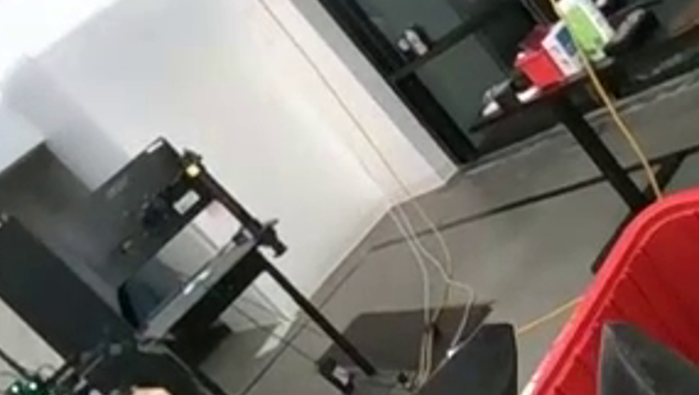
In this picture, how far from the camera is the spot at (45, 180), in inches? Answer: I'd say 162.8 inches.
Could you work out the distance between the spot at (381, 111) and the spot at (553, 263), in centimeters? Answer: That's roughly 223.9 centimeters.
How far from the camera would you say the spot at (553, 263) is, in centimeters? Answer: About 337.3 centimeters from the camera.
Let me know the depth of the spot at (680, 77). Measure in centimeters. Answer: 383.6 centimeters, roughly.
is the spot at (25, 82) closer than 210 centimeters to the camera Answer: no
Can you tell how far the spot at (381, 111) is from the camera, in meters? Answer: Depth: 5.333 meters.
